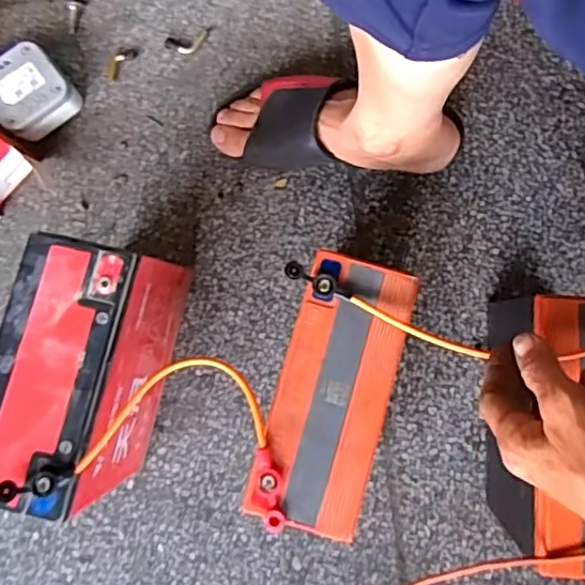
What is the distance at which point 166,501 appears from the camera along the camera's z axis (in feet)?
2.01

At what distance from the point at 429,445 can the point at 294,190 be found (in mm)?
267

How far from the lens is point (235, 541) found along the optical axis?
608 mm

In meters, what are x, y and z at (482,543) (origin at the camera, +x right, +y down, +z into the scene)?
(0.170, 0.217, 0.588)

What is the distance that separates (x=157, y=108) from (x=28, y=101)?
115mm

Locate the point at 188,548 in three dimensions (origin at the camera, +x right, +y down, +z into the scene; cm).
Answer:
(-8.8, 21.8, 60.9)

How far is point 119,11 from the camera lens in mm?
633

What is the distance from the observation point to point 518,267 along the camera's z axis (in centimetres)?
59.9

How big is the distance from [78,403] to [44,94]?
30.2cm

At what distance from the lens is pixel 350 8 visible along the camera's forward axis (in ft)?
0.99

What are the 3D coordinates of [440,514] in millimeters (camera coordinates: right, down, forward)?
(133, 194, 594)

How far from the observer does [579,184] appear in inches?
23.58

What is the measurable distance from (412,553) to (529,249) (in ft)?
0.96

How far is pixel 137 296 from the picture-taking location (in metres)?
0.49

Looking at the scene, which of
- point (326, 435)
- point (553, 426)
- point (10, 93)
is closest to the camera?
point (553, 426)

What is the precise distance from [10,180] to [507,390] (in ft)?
1.55

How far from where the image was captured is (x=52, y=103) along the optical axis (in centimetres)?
59.3

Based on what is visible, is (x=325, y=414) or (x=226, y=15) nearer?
(x=325, y=414)

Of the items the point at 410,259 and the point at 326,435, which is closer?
the point at 326,435

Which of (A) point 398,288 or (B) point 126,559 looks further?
(B) point 126,559

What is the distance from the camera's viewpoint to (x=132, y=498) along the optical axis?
0.62 m

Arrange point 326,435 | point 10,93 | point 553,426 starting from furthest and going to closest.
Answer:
point 10,93 → point 326,435 → point 553,426

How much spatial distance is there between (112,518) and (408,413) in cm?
27.7
